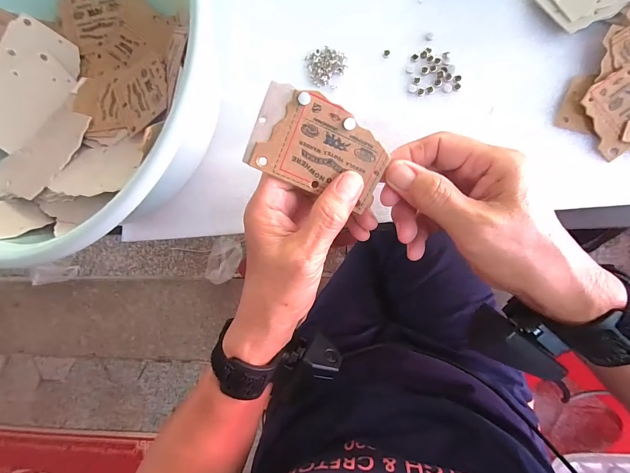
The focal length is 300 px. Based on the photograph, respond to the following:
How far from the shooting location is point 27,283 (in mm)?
1208

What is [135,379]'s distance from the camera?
110.9 cm

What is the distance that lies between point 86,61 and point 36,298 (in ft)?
4.440

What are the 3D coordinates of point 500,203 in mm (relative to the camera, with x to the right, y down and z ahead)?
(104, -19, 166)

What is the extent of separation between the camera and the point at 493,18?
10.05 inches

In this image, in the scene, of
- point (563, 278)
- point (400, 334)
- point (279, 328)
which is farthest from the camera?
point (400, 334)

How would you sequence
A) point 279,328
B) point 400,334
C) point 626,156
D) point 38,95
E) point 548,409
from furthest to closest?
point 548,409 > point 400,334 > point 38,95 > point 626,156 > point 279,328

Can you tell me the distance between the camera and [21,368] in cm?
124.4

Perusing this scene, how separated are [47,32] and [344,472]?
0.451 metres

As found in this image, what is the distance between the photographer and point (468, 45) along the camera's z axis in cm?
25.5

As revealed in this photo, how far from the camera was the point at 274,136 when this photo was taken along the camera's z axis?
0.594 ft

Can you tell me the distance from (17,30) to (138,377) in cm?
117.1

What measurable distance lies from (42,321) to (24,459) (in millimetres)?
571

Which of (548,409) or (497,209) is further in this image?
(548,409)

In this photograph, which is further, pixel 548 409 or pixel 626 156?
pixel 548 409

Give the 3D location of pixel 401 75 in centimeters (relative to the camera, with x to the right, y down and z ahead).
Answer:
(7.7, -14.4, 26.5)

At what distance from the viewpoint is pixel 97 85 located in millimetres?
279

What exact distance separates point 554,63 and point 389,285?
30.2 centimetres

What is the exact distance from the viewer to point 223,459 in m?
0.249

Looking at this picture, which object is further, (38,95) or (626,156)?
(38,95)

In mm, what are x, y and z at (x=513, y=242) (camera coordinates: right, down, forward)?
(107, 3, 160)

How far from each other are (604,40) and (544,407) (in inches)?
41.38

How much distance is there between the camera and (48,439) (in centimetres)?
119.9
